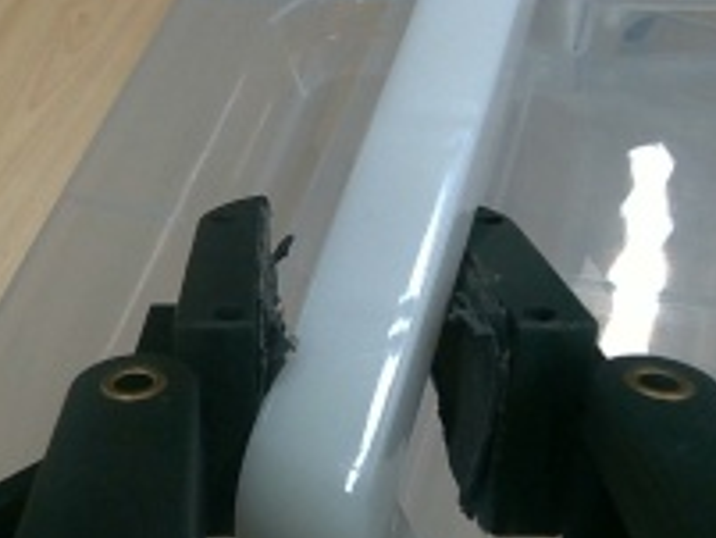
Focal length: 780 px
What's the z-distance of the white plastic carry handle at (429,169) from the camera?
Answer: 10.0 centimeters
Range to pixel (233,5)?
Answer: 41.6 centimeters
Could you estimate how far pixel (130,51) is from the camera?
Answer: 39.5 centimeters
Looking at this photo, what's the depth of pixel (382,418)?
Answer: 8.6 centimeters
How far off is pixel (87,447) from the white plastic carry handle at (429,169)?
Answer: 5.5 centimeters
Along the viewing direction, how far away is pixel (379,358)?
Answer: 8.9 centimeters
Which one is farther, camera-wise: pixel (407,265) or pixel (87,447)?
Answer: pixel (407,265)
